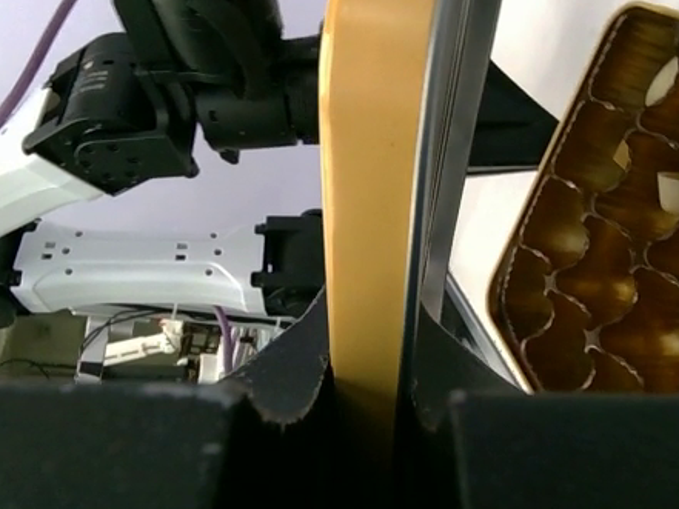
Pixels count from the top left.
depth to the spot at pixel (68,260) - 48.5 centimeters
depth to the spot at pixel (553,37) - 40.0 centimeters
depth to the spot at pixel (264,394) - 7.8 centimeters
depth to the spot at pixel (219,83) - 29.2 centimeters
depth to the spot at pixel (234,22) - 25.5 centimeters
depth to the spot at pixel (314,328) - 10.5 centimeters
